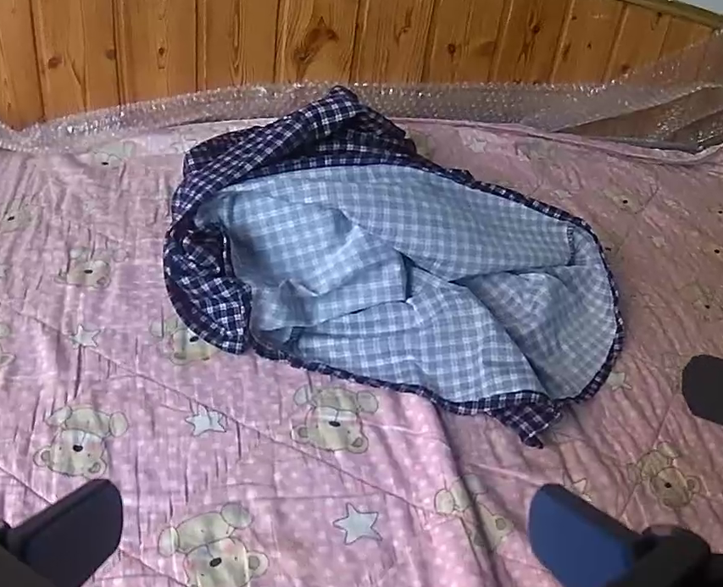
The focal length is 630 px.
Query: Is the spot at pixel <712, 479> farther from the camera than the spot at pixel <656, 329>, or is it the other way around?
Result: spot at pixel <656, 329>
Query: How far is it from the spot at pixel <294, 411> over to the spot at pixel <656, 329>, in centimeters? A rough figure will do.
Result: 34
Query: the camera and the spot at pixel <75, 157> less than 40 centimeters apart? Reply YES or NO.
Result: NO
